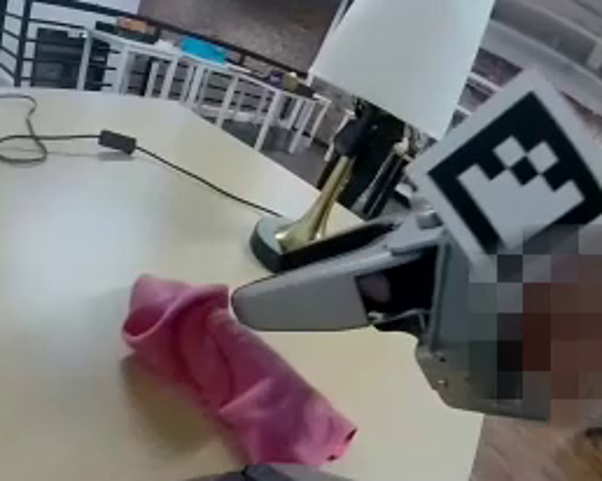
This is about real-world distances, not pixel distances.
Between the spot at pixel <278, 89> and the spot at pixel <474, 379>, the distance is 422 cm.
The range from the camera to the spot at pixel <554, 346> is 14 cm.
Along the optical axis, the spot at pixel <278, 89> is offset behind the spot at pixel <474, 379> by 381 cm.
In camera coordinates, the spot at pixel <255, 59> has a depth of 435 cm.
